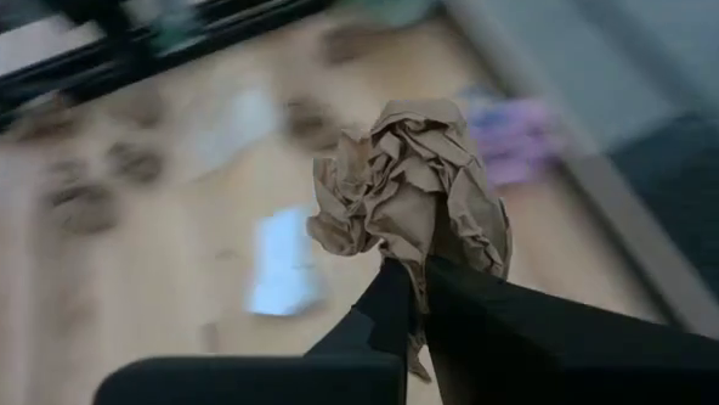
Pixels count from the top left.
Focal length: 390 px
How far from the spot at [54, 46] is the brown wad located at [409, 195]? Tell me briefly. -> 0.641 m or so.
From the spot at [237, 202], how far is the spot at [4, 370]? Answer in a sentence. -> I get 0.260 m.
So how far away from us is the spot at [4, 370] in this picture? Tell me briefly. -> Maybe 0.374 m.
For this image, determine the depth of the spot at [54, 46]. Tell me briefly. -> 0.539 m or so.
Where along the depth axis is the brown wad located at [409, 195], counting from the camera? Answer in a sentence. -> That's 0.107 m.
What's the straight distance from the spot at [129, 108] over to the spot at [214, 61]? Answer in a sentence. -> It's about 0.118 m.
How far is the spot at [129, 108] from me, looking through this camera? Tell me briefly. -> About 0.489 m from the camera.
How much distance lies between the spot at [228, 309] and the spot at [660, 294], point to point? Tell me briefly. -> Approximately 0.387 m.
